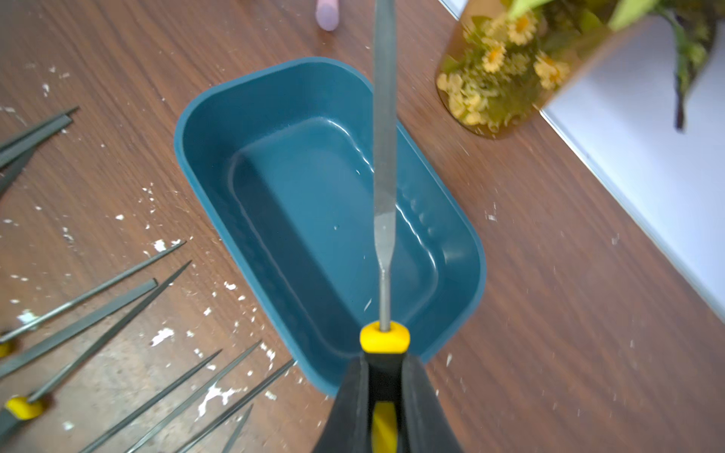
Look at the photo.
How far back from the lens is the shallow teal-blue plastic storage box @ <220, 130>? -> 21.8 centimeters
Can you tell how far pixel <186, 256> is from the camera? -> 22.3 centimeters
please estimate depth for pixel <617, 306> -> 33.0 centimeters
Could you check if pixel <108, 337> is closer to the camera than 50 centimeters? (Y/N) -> Y
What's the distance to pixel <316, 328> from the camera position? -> 22.5 centimeters
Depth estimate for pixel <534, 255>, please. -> 32.2 centimeters
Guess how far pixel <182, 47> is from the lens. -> 28.8 centimeters
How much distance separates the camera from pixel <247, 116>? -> 22.8 centimeters
